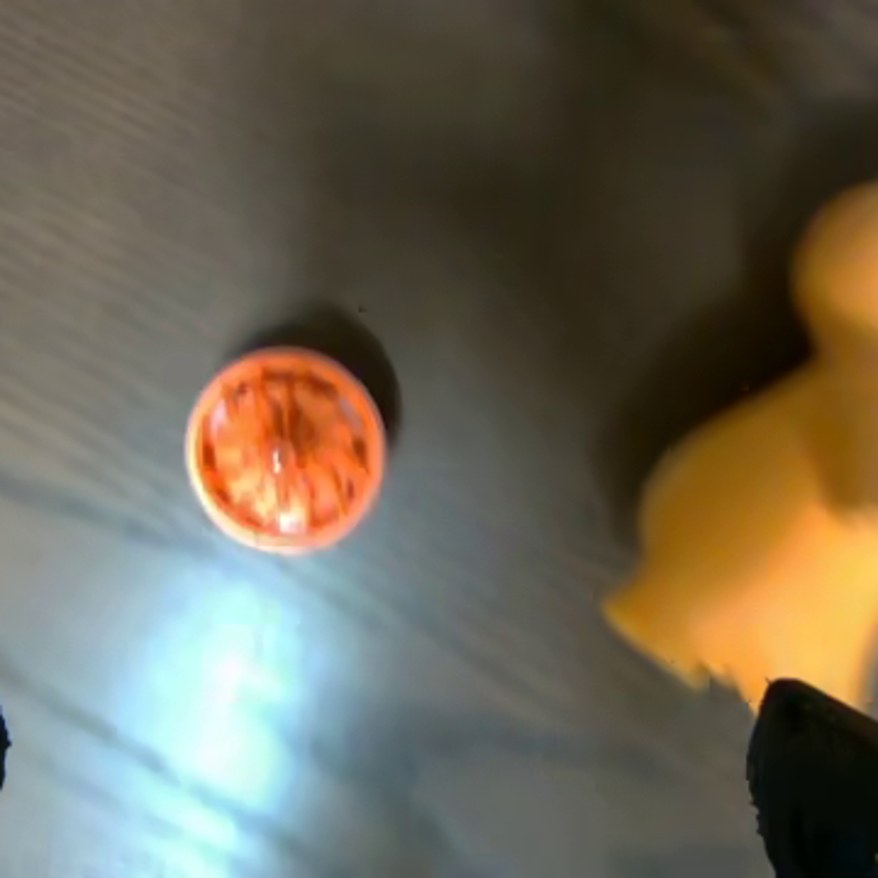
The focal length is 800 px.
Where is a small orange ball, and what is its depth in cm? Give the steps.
Position in the image: (289, 445)
Edges: (213, 379), (358, 524)
Apparent span = √((358 − 213)² + (524 − 379)²) = 205 px
Actual span ≈ 5.2 cm
Depth = focal length × actual span ÷ apparent span = 800 × 5.2 ÷ 205 = 20.3 cm
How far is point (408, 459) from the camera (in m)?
0.226
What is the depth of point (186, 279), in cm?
22.1
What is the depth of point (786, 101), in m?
0.211
